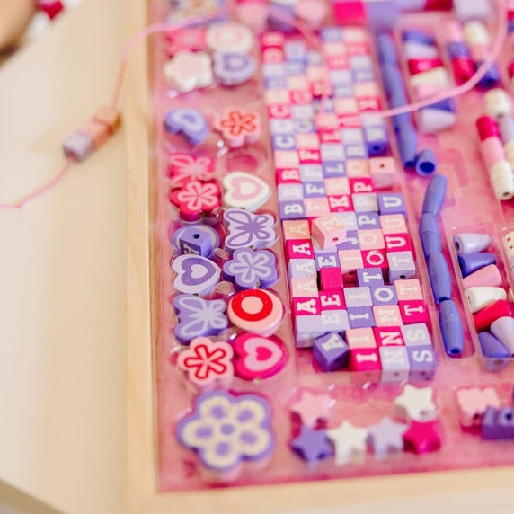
Between the round bead at (x=256, y=311) and the spot at (x=258, y=74), the more distant from the lens is the spot at (x=258, y=74).
The star bead at (x=349, y=442) sits 0.392 m from the camera.
From where the picture was taken, the spot at (x=482, y=271) is about 0.434 m away.
The estimated depth of the spot at (x=434, y=89) from the camera is 0.498 m.
The depth at the spot at (x=499, y=233) is 0.448 m.
The distance from the round bead at (x=256, y=311) to the star bead at (x=349, y=442) is 0.058 m.
The segment joining the spot at (x=434, y=89) and the spot at (x=482, y=271) has a length of 0.095 m.
